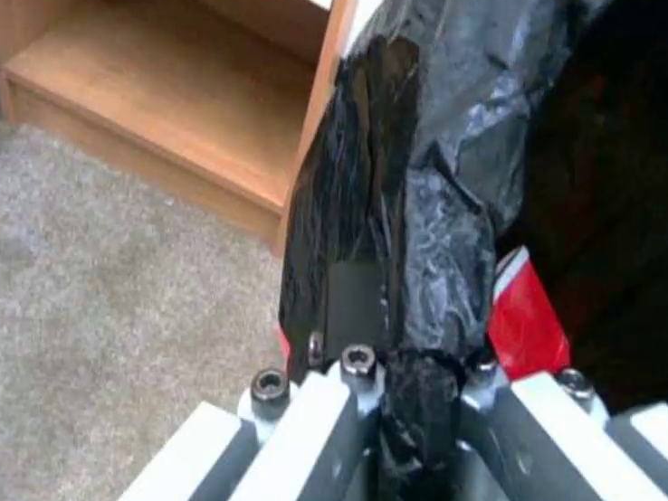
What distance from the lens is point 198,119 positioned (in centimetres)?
60.8

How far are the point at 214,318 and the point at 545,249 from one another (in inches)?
15.59

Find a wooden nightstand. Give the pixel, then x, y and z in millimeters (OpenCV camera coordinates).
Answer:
[140,102], at (-256, -147, 591)

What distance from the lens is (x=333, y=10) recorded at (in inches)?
17.08

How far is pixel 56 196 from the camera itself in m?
0.56

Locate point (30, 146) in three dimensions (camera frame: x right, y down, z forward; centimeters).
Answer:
(-39.7, -10.2, 58.3)

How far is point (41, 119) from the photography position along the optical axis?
0.59 meters

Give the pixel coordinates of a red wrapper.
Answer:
(529, 318)

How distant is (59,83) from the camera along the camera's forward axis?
22.11 inches

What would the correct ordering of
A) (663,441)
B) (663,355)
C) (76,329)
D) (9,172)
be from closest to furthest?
(663,441) → (663,355) → (76,329) → (9,172)

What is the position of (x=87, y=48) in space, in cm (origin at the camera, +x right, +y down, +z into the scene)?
(-33.8, -20.8, 61.0)

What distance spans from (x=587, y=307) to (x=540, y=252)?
3.7 centimetres

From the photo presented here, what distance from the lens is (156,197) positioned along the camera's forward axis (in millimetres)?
605

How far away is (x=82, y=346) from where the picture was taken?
18.67 inches

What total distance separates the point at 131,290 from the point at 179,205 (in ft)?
0.40

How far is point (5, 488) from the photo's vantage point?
0.39 metres

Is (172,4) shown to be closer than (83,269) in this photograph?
No

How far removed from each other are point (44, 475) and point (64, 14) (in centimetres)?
47.3

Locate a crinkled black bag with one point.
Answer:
(456, 137)

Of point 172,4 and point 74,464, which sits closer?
point 74,464
